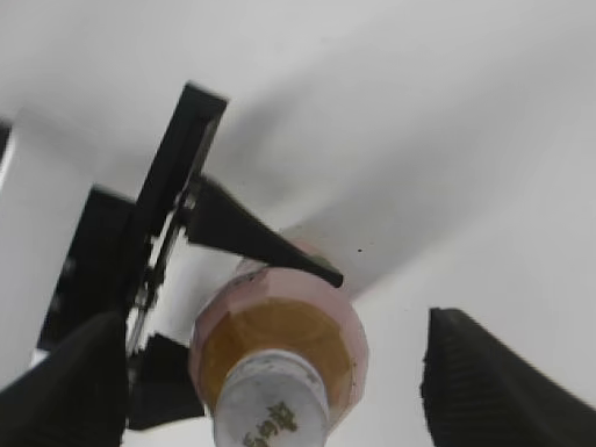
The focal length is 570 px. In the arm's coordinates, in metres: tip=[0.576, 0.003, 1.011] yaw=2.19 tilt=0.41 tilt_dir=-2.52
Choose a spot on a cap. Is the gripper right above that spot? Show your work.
Cap: at (270, 430)
Going straight down, the gripper lands at: (278, 316)
Error right in the image ≈ -0.002 m
Error up in the image ≈ -0.020 m
Image right, in the arm's axes = (cos(yaw), sin(yaw)) = (cos(2.19), sin(2.19)) = (-0.580, 0.814)
Image up, in the arm's axes = (-sin(yaw), cos(yaw)) = (-0.814, -0.580)
Move = error right × image right + error up × image up = -0.002 × (-0.580, 0.814) + (-0.020) × (-0.814, -0.580) = (0.017, 0.010) m
New position = tip + move = (0.576, 0.003) + (0.017, 0.010) = (0.593, 0.013) m
Length of the move = √(0.017² + 0.010²) = 0.01972 m
Lined up (within 0.02 m)? 0.01972 < 0.02, so yes
